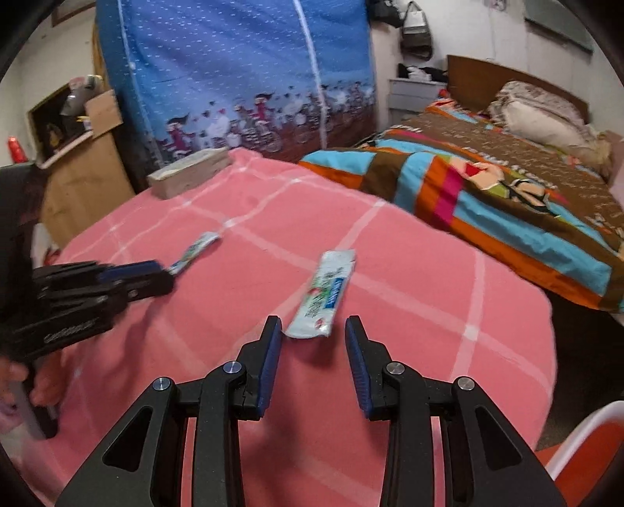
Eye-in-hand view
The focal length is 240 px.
Prompt: How far off is the spot at x=161, y=248 from whoever took this picture (centimetres)? Just the number.
Response: 20.5

Prompt: How distant is the spot at x=413, y=90 from the spot at x=260, y=172 (centimetres)? Just the number.
Response: 190.5

Prompt: What is the depth value of the spot at x=286, y=214 (centimetres)? Just the number.
Response: 21.9

Prompt: Which is the far one, the spot at x=260, y=172 or the spot at x=413, y=90?
Response: spot at x=413, y=90

Prompt: Check which of the spot at x=226, y=410 and the spot at x=302, y=220 is farther from the camera.
Response: spot at x=302, y=220

Prompt: Guess how far the spot at x=396, y=368 is from the lens. (Unit: centimetres) Just the number.
Response: 7.0

Prompt: What is the distance between the spot at x=396, y=368 and the spot at x=286, y=214, measured point to point (centimetres)? Just the number.
Response: 17.6

